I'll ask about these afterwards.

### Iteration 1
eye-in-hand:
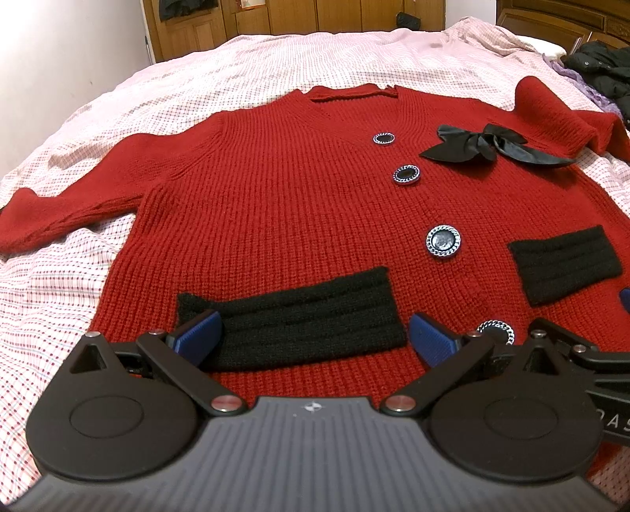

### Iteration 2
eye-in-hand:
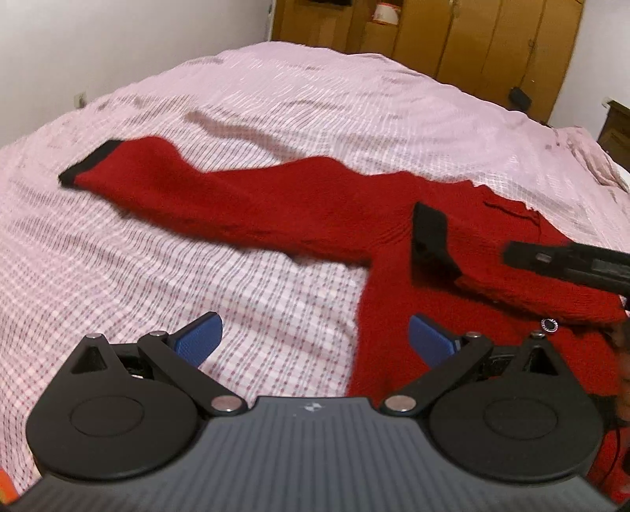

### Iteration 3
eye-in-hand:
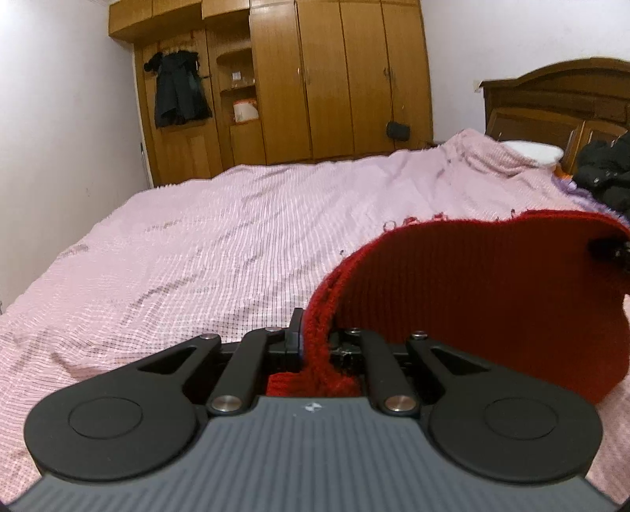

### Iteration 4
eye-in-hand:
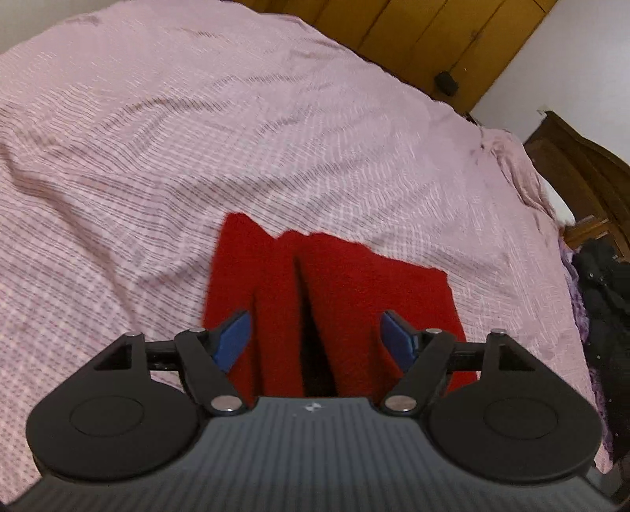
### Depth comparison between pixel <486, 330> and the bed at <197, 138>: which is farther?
Pixel <486, 330>.

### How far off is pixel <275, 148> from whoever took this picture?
37.9 centimetres.

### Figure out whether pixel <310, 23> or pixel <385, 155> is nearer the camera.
Pixel <385, 155>.

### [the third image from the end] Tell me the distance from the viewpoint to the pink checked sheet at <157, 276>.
22.8 centimetres.

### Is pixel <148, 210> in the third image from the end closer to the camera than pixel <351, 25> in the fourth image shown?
Yes.

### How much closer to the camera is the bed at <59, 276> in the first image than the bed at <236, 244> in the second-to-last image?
47.6 centimetres.

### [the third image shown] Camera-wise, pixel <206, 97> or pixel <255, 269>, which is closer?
Pixel <255, 269>.

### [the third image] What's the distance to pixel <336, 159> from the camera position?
260.2 centimetres.

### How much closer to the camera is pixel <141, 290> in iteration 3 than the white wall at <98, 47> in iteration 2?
60.8 centimetres.

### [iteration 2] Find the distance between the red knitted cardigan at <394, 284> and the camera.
25.4 centimetres.

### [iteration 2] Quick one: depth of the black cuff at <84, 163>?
30.6 centimetres.

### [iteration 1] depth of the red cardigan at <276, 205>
21.6 centimetres.

